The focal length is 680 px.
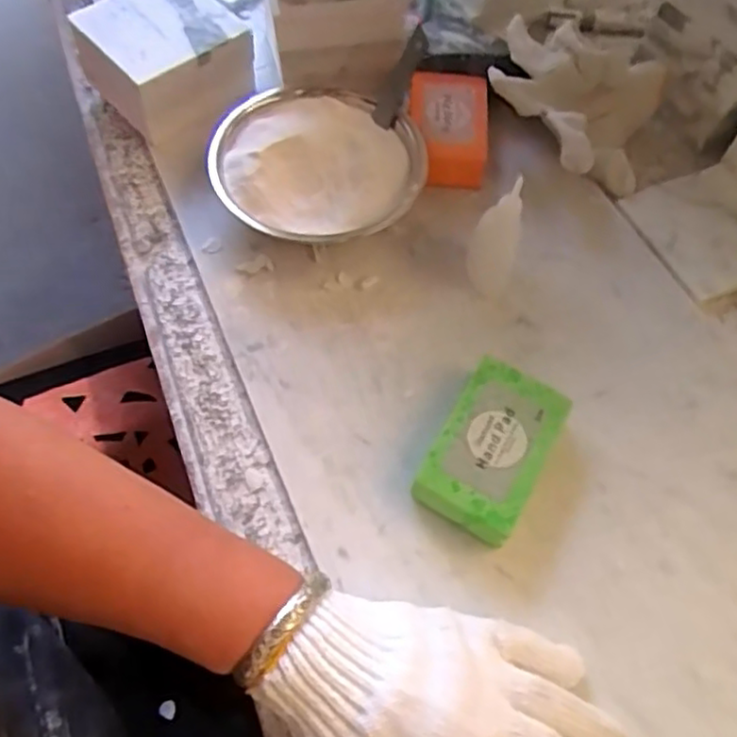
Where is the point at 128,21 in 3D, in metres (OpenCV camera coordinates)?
(-0.180, -0.262, 0.497)

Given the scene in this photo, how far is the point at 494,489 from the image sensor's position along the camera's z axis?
374mm

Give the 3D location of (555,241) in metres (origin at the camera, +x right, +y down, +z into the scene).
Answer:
(0.137, -0.094, 0.491)

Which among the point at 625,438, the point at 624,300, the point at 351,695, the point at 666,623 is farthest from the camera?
the point at 624,300

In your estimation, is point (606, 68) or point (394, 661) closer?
point (394, 661)

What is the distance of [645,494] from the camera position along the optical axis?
405mm

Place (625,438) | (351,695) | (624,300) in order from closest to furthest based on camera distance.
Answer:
(351,695) → (625,438) → (624,300)

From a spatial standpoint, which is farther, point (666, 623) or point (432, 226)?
point (432, 226)

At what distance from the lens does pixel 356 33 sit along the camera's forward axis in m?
0.50

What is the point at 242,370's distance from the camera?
1.446ft

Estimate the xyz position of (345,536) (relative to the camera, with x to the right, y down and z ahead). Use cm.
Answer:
(-1.3, 9.5, 39.3)

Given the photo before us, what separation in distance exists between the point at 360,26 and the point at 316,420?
0.29 metres

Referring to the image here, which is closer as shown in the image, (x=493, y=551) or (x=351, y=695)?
(x=351, y=695)

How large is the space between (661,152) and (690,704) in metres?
0.40

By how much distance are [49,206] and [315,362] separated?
1504mm

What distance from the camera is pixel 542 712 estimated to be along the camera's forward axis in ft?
1.08

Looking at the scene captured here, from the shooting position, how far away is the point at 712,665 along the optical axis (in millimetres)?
364

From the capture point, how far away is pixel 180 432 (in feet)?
1.43

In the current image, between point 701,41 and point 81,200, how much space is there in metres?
1.52

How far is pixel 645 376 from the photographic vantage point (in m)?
0.44

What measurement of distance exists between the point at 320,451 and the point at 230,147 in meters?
0.23

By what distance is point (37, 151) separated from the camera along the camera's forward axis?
1637 millimetres

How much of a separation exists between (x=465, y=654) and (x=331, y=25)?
16.83 inches
